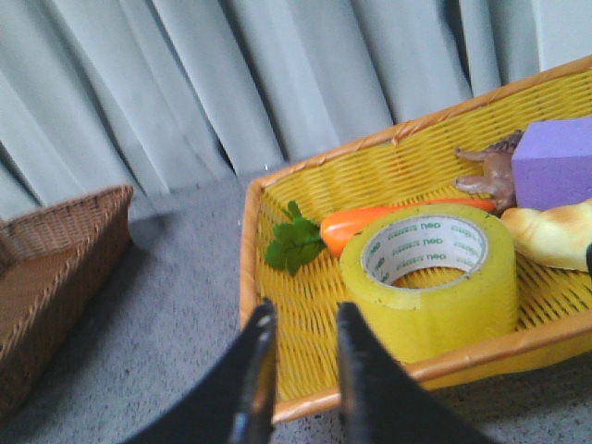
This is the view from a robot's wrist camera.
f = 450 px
**Question:** Toward which side of the photo does the yellow tape roll at column 420, row 323 have to be moved to sit in line with the gripper?
Options: right | left
**Answer:** left

**Question:** Which way do you shift the gripper sideways to widen the gap between it and the purple box at column 551, row 159?
Options: left | right
**Answer:** left

**Question:** To open up space between the gripper and the carrot at column 339, row 226, which way should the gripper move sideways?
Options: left | right
**Answer:** left

**Question:** For the yellow basket at column 403, row 164, the stationary target, which direction must the purple box at column 551, row 159 be moved horizontally in the image?
Options: left | right
**Answer:** left

**Question:** Is the purple box at column 551, row 159 located up or down from the carrot at column 339, row 226, as seen in the picture?
Options: up | down
**Answer:** up

**Question:** would the carrot at column 339, row 226 travel farther from the camera or closer to it on its way to the yellow tape roll at column 420, row 323?
Options: closer | farther
**Answer:** closer

